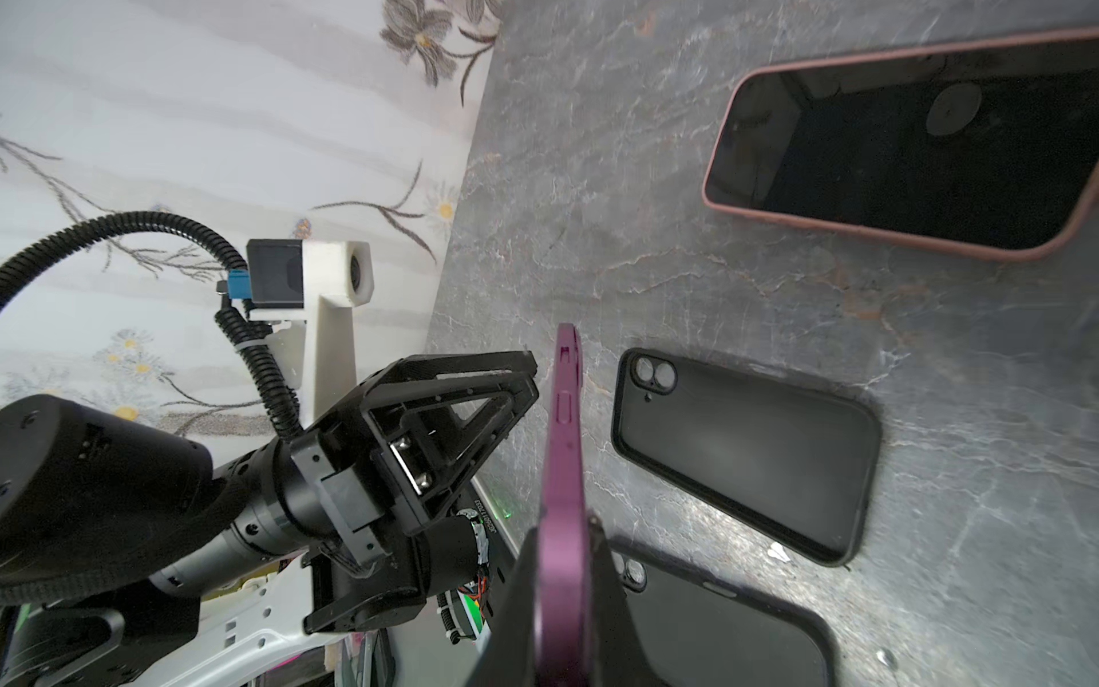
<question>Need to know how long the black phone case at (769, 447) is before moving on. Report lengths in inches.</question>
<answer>It's 5.9 inches long.</answer>
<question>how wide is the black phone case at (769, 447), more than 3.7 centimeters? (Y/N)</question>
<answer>Y.</answer>
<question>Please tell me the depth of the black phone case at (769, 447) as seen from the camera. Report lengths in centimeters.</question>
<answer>I'd estimate 20.8 centimeters.</answer>
